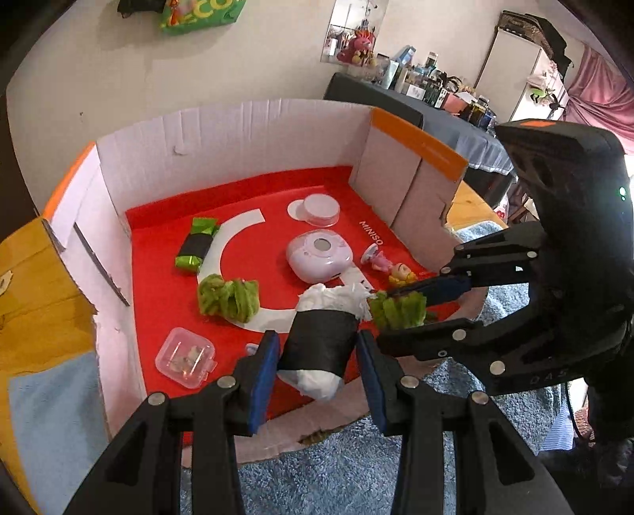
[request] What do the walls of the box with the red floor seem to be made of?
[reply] Cardboard.
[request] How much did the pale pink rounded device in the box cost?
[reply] Can't tell from the photo.
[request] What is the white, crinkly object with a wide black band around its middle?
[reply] It is a crumpled white bundle wrapped with black tape or a black band.
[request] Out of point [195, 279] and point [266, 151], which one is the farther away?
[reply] point [266, 151]
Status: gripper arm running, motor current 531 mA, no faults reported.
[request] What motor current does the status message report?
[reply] The status message reports a motor current of 531 mA.
